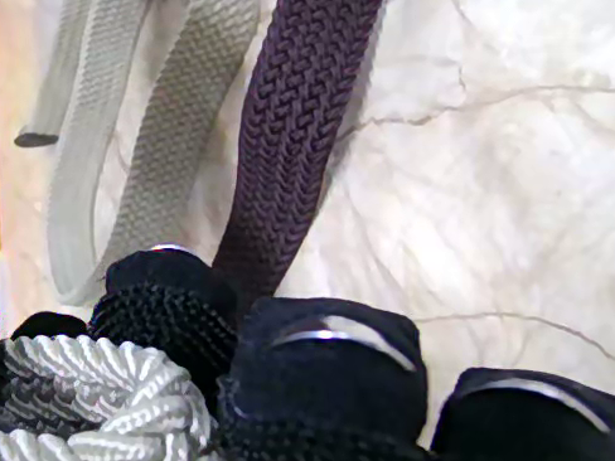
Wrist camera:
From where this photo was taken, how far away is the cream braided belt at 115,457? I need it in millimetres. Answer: Approximately 71 mm.
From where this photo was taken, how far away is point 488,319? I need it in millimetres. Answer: Approximately 190 mm.
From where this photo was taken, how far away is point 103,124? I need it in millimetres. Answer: Approximately 404 mm.
